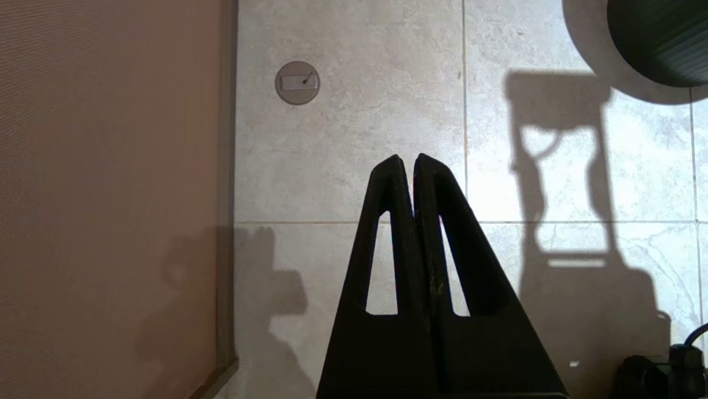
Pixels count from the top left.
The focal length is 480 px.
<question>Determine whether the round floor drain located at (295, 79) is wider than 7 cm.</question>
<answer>No</answer>
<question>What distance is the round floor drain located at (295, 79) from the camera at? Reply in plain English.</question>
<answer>The z-distance from the camera to the round floor drain located at (295, 79) is 62.9 cm.</answer>
